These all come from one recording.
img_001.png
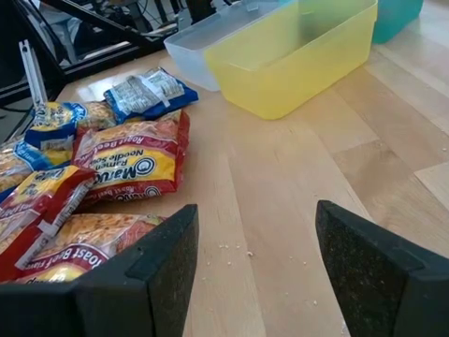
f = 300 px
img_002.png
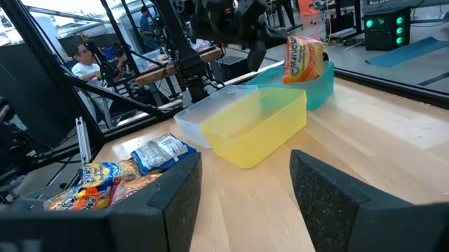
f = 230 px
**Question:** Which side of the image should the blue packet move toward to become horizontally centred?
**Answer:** Right

